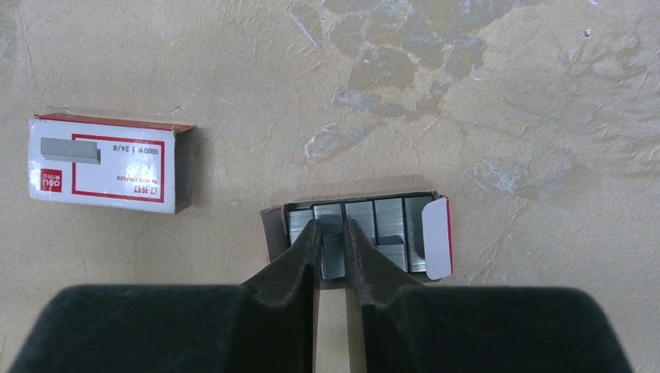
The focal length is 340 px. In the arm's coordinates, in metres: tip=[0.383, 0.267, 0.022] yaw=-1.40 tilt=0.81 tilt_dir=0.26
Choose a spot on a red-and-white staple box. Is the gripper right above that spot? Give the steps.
Red-and-white staple box: pixel (105, 163)
Where the gripper would land: (335, 222)
Gap right in the image ≈ -0.100 m
Gap up in the image ≈ 0.028 m
Image right, in the arm's axes = (cos(yaw), sin(yaw)) = (cos(-1.40), sin(-1.40)) = (0.170, -0.985)
Image up, in the arm's axes = (-sin(yaw), cos(yaw)) = (0.985, 0.170)
Move = gap right * image right + gap up * image up = -0.100 * (0.170, -0.985) + 0.028 * (0.985, 0.170) = (0.011, 0.103) m
Target = tip + move = (0.383, 0.267) + (0.011, 0.103) = (0.394, 0.370) m
Distance to move = sqrt(0.011^2 + 0.103^2) = 0.104 m
Lined up (within 0.02 m)? 0.104 >= 0.02, so no
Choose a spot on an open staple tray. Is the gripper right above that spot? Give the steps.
Open staple tray: pixel (437, 237)
Where the gripper would land: (335, 222)
Gap right in the image ≈ 0.047 m
Gap up in the image ≈ -0.005 m
Image right, in the arm's axes = (cos(yaw), sin(yaw)) = (cos(-1.40), sin(-1.40)) = (0.170, -0.985)
Image up, in the arm's axes = (-sin(yaw), cos(yaw)) = (0.985, 0.170)
Move = gap right * image right + gap up * image up = 0.047 * (0.170, -0.985) + (-0.005) * (0.985, 0.170) = (0.003, -0.047) m
Target = tip + move = (0.383, 0.267) + (0.003, -0.047) = (0.386, 0.220) m
Distance to move = sqrt(0.003^2 + (-0.047)^2) = 0.047 m
Lined up (within 0.02 m)? 0.047 >= 0.02, so no
